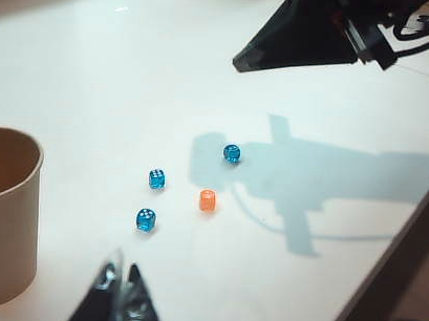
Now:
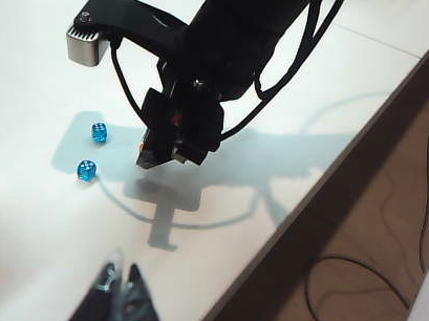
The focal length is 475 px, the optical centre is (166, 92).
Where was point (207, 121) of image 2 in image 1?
moved
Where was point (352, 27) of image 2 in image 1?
[416, 68]
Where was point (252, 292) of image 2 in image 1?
out of view
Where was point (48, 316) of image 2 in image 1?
out of view
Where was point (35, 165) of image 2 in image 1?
[92, 214]
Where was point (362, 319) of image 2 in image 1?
out of view
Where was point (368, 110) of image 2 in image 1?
out of view
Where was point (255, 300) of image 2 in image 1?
out of view
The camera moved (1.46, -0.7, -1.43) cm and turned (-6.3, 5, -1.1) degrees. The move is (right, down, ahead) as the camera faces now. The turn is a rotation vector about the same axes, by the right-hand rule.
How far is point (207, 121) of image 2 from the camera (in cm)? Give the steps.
In image 1: it moved, so can't triangulate
Depth ≈ 32.0 cm
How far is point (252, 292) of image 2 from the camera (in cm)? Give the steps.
In image 1: out of view, so can't triangulate
Depth ≈ 114.3 cm
